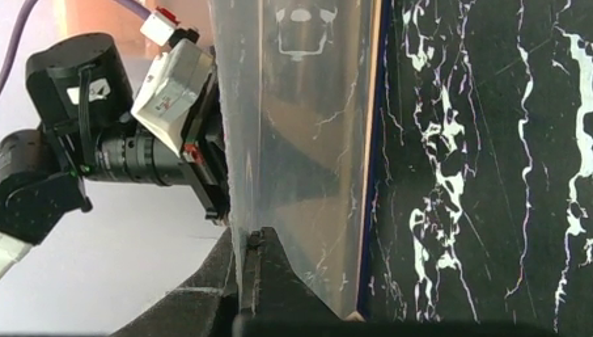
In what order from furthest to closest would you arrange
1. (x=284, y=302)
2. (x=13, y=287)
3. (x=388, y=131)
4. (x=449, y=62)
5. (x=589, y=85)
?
(x=13, y=287), (x=388, y=131), (x=449, y=62), (x=589, y=85), (x=284, y=302)

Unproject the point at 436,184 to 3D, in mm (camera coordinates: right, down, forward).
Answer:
(88, 10, 363)

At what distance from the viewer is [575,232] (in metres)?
0.26

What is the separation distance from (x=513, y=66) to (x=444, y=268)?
141 millimetres

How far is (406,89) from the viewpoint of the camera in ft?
1.25

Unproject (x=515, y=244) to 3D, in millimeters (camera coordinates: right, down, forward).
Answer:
(115, 40, 302)

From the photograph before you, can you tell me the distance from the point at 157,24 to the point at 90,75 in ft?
0.23

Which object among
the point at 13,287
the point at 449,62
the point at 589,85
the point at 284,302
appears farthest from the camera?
the point at 13,287

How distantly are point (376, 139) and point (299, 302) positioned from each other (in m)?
0.34

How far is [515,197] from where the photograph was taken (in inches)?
11.72

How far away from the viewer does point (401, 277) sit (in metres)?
0.42

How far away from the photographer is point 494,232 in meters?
0.32

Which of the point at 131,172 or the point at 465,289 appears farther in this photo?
the point at 131,172

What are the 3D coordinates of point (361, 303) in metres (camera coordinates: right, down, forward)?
(0.055, 0.115, 0.486)

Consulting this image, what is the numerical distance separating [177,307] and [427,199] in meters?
0.30

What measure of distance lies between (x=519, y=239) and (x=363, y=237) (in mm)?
174

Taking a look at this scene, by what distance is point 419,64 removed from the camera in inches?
14.22

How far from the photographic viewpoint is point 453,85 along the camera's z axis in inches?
13.09

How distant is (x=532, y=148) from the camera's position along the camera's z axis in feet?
0.93

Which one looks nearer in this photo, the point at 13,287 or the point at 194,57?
the point at 194,57

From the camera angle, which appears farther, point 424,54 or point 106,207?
point 106,207

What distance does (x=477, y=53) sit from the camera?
311 millimetres

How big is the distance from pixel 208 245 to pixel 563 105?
768 mm
